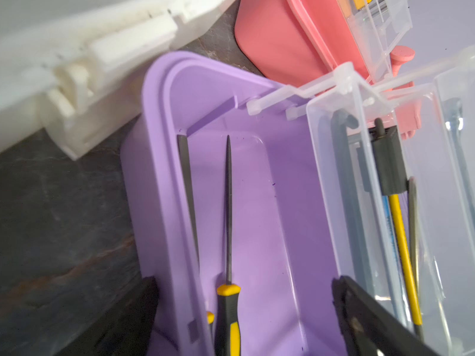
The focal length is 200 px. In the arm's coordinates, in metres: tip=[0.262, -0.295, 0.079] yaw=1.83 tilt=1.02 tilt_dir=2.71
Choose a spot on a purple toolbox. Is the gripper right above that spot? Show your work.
Purple toolbox: pixel (251, 190)
Going straight down, the gripper lands at: (182, 272)
Offset right in the image ≈ 0.062 m
Offset up in the image ≈ 0.058 m
Image right, in the arm's axes = (cos(yaw), sin(yaw)) = (cos(1.83), sin(1.83)) = (-0.256, 0.967)
Image up, in the arm's axes = (-sin(yaw), cos(yaw)) = (-0.967, -0.256)
Move = offset right × image right + offset up × image up = 0.062 × (-0.256, 0.967) + 0.058 × (-0.967, -0.256) = (-0.072, 0.045) m
Target = tip + move = (0.262, -0.295) + (-0.072, 0.045) = (0.190, -0.250) m
Distance to move = √((-0.072)² + 0.045²) = 0.085 m
Lined up (within 0.02 m)? 0.085 ≥ 0.02, so no
